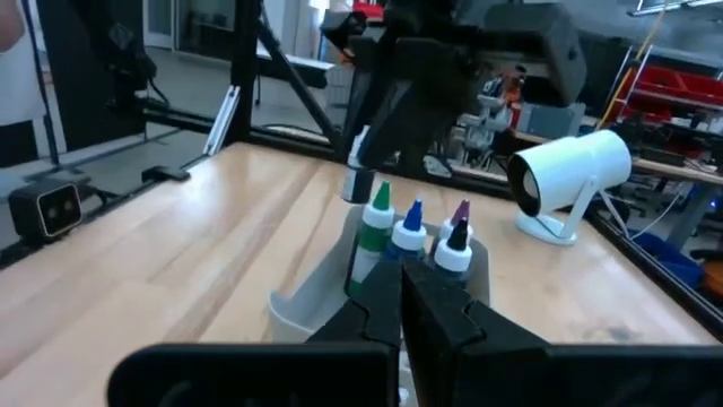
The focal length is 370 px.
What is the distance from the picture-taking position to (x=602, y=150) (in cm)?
54.1

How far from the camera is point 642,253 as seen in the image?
1.880 ft

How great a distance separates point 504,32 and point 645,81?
4.562 metres

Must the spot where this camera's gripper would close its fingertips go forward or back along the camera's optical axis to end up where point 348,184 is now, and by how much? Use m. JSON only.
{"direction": "forward", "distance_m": 0.122}

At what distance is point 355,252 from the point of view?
34.3 cm

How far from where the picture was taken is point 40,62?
2.072 meters

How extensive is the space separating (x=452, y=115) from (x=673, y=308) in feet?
1.524

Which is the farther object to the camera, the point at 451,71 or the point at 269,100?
the point at 269,100

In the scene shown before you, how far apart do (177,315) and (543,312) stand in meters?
0.370

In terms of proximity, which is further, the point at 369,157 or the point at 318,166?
the point at 318,166

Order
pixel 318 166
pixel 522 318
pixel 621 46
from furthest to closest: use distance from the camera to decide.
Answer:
1. pixel 621 46
2. pixel 318 166
3. pixel 522 318

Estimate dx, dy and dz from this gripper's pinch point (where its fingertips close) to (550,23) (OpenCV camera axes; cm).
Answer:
(6.5, -9.2, 3.8)

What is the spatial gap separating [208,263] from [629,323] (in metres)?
0.472

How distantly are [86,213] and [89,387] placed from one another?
0.243 meters

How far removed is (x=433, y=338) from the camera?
0.236 ft

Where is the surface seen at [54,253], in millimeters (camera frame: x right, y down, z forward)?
(-286, 45, 336)

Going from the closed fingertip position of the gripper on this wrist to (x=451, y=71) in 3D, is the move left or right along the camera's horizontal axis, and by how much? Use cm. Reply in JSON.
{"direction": "right", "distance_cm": 3.7}

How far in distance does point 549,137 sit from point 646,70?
2414 mm

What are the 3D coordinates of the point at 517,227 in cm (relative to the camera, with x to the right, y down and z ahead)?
(26.0, 3.8, 61.7)

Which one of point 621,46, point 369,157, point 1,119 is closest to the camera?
point 369,157

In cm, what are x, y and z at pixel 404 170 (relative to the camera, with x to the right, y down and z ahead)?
(8.4, -7.0, 74.0)

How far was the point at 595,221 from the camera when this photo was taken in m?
0.691

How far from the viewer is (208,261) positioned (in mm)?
371

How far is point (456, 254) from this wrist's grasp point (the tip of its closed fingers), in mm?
184

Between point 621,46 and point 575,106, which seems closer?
point 575,106

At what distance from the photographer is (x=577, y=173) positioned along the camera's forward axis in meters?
0.537

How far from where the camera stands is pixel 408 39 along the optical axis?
0.660ft
